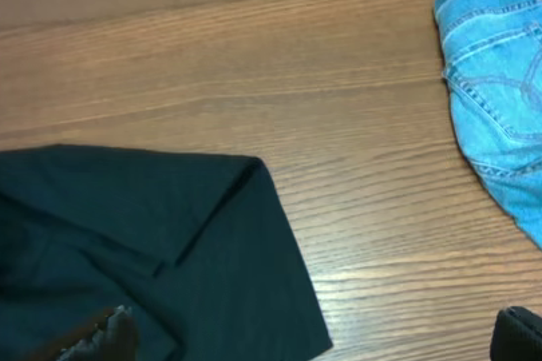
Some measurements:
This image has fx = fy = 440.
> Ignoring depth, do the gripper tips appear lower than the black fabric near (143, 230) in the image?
yes
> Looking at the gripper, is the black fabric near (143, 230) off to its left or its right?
left
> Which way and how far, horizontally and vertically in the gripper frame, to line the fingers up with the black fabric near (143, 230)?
left 6.8 in, then down 6.5 in
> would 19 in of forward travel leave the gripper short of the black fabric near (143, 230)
no
